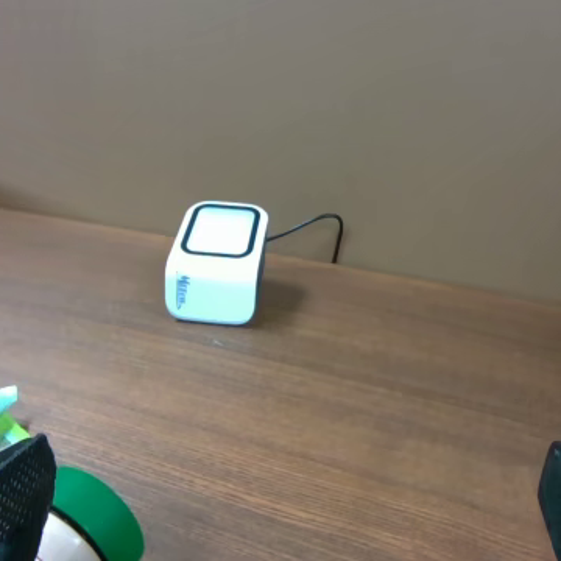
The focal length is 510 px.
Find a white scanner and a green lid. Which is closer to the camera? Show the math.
White scanner: pixel (214, 270), depth ~ 48.0 cm
Green lid: pixel (89, 504), depth ~ 22.9 cm
Comparison: 22.9 < 48.0
Closer: green lid
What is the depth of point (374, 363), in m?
0.455
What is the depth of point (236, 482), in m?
0.325
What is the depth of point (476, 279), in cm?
61.0
